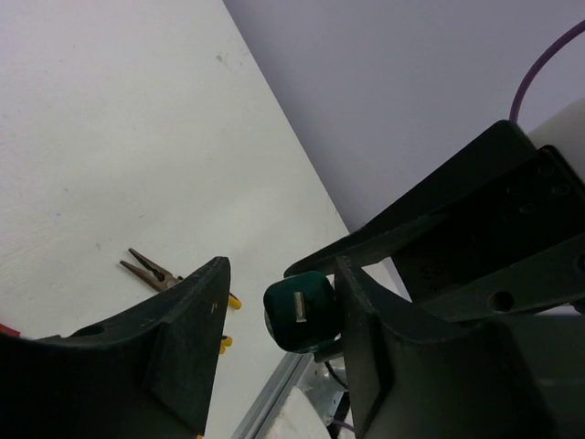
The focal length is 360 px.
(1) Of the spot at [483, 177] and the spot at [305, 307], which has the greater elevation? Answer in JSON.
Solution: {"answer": "spot at [483, 177]"}
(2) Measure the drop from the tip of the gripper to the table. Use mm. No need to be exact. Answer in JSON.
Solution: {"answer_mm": 278}
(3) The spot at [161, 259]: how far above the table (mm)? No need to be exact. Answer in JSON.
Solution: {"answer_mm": 0}
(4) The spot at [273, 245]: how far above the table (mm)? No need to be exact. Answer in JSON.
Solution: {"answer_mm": 0}
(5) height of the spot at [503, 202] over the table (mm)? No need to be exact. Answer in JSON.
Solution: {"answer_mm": 354}
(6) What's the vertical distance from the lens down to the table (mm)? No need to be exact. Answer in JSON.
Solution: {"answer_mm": 375}
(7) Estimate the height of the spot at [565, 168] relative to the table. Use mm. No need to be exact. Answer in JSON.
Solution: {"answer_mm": 380}
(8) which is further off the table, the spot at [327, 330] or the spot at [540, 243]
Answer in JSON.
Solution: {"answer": "spot at [540, 243]"}
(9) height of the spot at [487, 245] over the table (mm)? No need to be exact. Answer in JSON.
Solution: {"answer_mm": 341}
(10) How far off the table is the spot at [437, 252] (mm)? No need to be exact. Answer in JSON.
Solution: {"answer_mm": 315}
